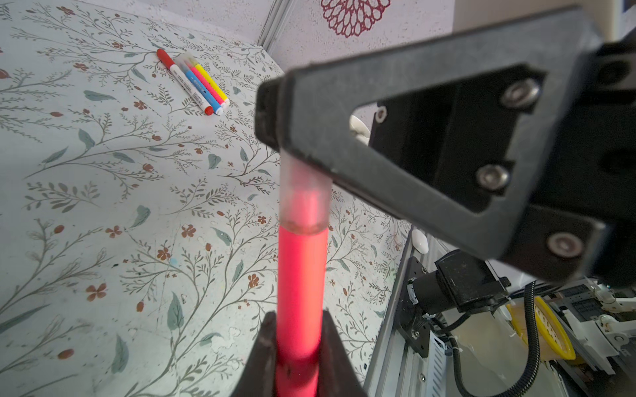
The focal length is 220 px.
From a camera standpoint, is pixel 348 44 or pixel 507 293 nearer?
pixel 507 293

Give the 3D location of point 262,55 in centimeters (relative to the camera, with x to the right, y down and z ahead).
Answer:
(-11.6, -41.6, 70.1)

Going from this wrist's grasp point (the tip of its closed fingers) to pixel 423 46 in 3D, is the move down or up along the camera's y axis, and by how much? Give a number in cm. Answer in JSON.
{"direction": "up", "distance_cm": 8.2}

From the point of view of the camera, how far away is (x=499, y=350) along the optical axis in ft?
1.719

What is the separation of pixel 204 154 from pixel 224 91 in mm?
194

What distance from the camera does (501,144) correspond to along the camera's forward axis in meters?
0.062

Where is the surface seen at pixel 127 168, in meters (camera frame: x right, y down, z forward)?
(-0.204, -0.031, 0.266)

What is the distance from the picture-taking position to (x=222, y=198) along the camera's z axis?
32.0cm

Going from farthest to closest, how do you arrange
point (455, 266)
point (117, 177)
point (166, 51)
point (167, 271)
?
point (166, 51)
point (455, 266)
point (117, 177)
point (167, 271)

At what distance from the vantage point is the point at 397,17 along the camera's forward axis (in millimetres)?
576

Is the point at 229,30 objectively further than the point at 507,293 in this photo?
Yes

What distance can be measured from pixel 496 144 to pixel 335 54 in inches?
29.04

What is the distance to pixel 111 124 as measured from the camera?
0.284 m

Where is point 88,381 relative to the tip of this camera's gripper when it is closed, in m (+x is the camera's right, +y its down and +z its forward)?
(-0.154, 0.078, 0.070)

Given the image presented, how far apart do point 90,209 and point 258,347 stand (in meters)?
0.253

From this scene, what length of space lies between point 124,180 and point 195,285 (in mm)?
140

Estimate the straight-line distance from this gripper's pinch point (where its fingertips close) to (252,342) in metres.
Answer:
0.182

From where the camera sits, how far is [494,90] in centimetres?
6.3

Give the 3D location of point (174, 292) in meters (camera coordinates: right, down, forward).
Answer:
(-0.125, 0.091, 0.224)

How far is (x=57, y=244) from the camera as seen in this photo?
0.640 ft

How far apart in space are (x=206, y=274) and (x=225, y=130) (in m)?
0.248

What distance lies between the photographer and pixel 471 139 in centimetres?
6.8

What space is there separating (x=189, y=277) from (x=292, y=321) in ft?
0.683

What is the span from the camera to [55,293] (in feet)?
0.586

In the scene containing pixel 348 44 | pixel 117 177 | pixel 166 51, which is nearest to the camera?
pixel 117 177

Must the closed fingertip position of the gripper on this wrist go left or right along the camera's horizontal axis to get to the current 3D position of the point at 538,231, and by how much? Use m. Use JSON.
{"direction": "right", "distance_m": 0.069}

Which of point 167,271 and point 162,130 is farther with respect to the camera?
point 162,130
